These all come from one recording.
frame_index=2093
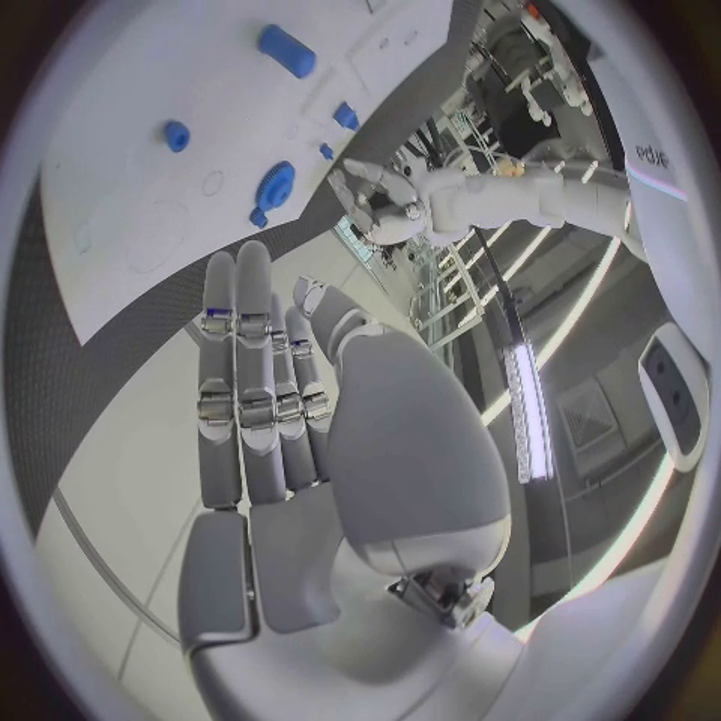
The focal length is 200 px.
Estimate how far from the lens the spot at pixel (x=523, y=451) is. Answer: 486 mm
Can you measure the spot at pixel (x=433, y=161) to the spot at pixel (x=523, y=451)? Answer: 903 mm
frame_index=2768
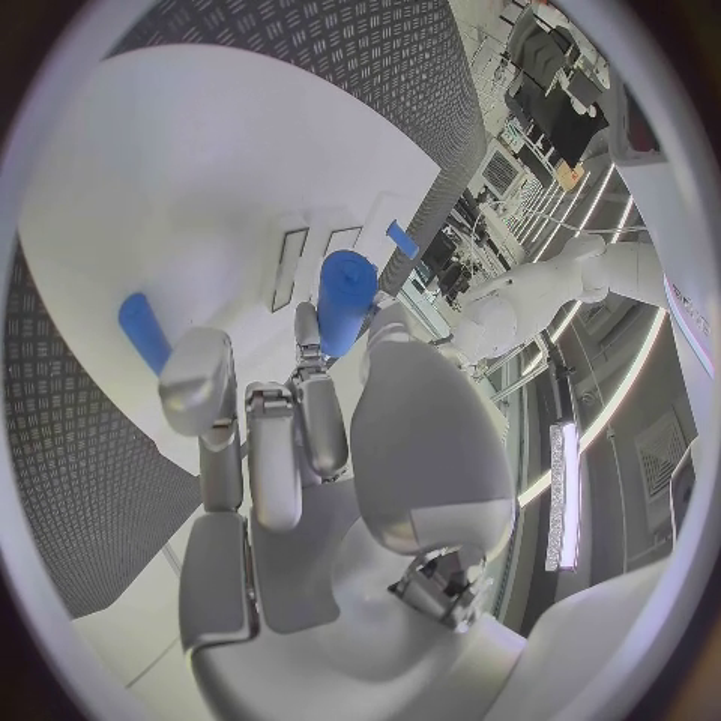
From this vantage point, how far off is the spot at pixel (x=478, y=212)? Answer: 571 mm
